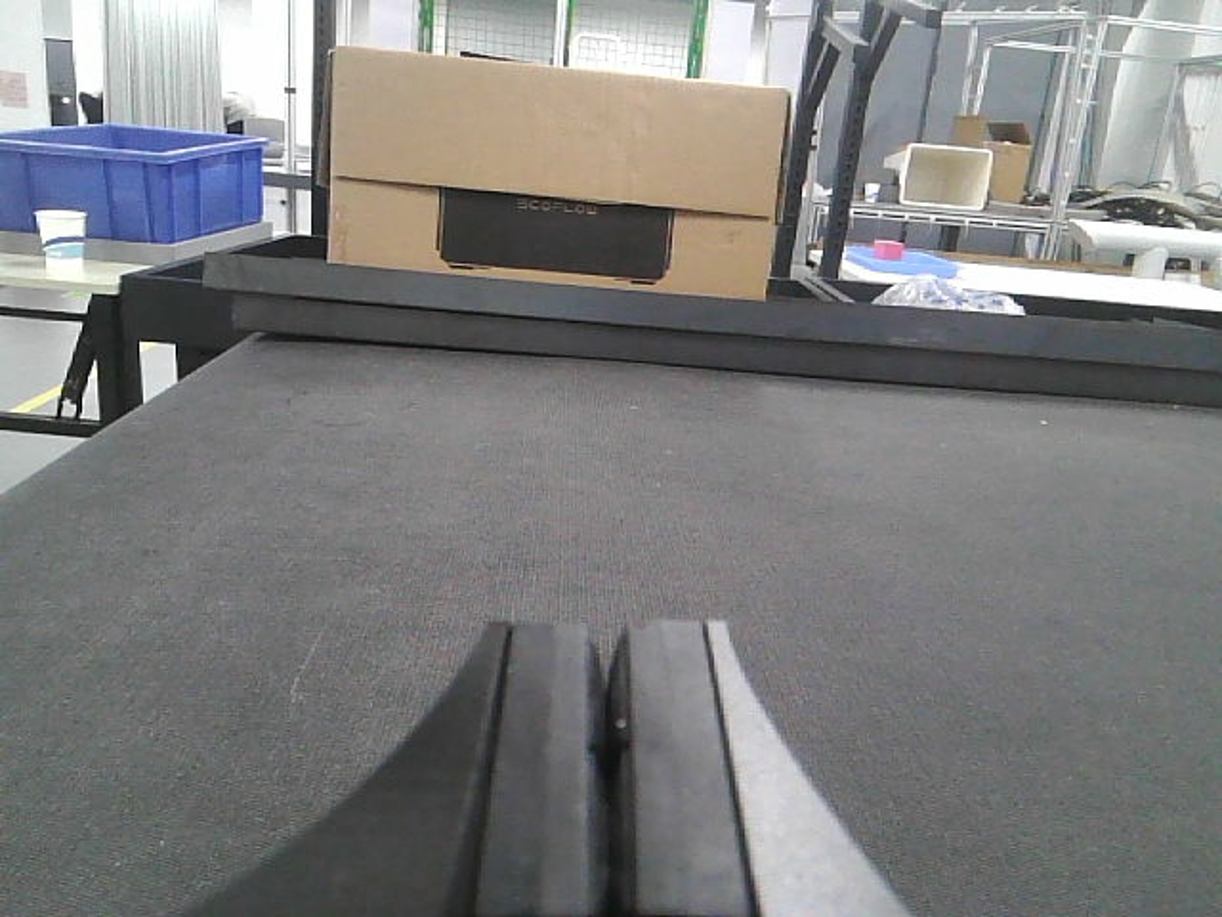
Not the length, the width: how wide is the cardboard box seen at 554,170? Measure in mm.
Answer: The cardboard box seen at 554,170: about 216mm.
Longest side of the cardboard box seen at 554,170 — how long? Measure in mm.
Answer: Approximately 456mm.
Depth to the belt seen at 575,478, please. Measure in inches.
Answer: 26.0in.
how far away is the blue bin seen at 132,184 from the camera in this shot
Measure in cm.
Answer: Roughly 148.1cm from the viewpoint.
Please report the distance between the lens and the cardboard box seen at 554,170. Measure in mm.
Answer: It's about 948mm away.
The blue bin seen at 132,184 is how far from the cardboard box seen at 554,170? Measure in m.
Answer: Around 0.872m.
